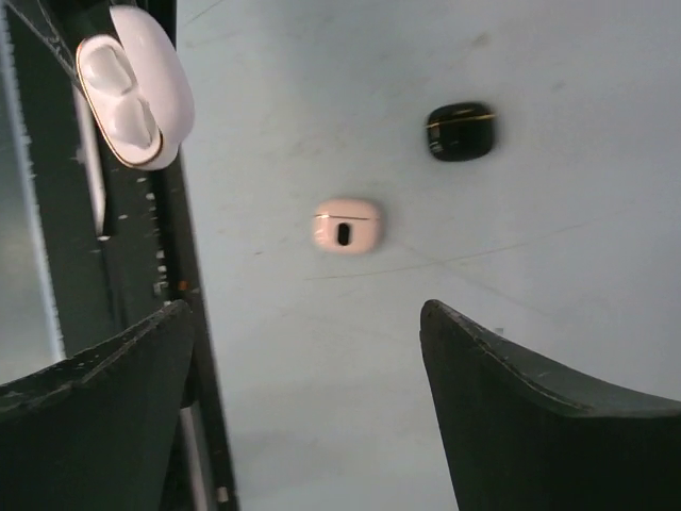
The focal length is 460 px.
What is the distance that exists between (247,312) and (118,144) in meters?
0.26

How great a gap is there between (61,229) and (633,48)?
1.671 ft

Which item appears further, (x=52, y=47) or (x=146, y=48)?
(x=52, y=47)

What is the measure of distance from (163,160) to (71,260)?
0.998ft

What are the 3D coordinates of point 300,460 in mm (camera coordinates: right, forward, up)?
(-37, 412, -186)

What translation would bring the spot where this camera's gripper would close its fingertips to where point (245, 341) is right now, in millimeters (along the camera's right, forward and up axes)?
(-75, 261, -59)

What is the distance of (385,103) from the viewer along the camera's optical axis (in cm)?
38.5

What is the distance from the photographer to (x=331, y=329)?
0.40 metres

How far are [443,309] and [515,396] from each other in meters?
0.05

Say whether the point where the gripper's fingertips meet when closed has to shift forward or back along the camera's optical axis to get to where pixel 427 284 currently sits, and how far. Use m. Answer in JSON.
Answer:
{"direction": "forward", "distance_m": 0.243}

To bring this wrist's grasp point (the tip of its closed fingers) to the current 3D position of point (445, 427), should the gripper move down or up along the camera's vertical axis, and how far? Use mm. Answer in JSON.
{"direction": "down", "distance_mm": 28}

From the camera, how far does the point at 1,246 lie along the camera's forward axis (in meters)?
0.42

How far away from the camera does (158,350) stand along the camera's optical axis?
0.11m

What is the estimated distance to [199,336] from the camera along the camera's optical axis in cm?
42.9

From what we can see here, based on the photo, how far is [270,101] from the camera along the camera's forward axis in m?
0.39

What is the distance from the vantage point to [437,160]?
0.38m

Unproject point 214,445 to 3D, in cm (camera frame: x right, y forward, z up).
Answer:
(-12.1, 42.9, -18.2)

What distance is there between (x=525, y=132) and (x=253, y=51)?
0.776 feet

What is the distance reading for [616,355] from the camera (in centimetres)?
38.1

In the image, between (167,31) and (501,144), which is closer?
(167,31)

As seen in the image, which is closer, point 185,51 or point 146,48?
point 146,48

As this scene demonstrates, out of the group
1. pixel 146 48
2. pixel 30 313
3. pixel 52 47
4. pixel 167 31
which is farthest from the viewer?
pixel 30 313

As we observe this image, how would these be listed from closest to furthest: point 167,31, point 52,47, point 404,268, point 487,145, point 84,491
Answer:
point 84,491 < point 52,47 < point 167,31 < point 487,145 < point 404,268

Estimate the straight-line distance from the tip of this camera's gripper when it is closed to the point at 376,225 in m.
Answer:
0.23

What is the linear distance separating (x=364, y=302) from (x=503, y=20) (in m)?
0.25

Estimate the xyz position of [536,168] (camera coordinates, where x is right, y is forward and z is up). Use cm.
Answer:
(15.6, 37.8, 6.9)

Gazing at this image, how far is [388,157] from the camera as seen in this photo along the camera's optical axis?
15.26 inches
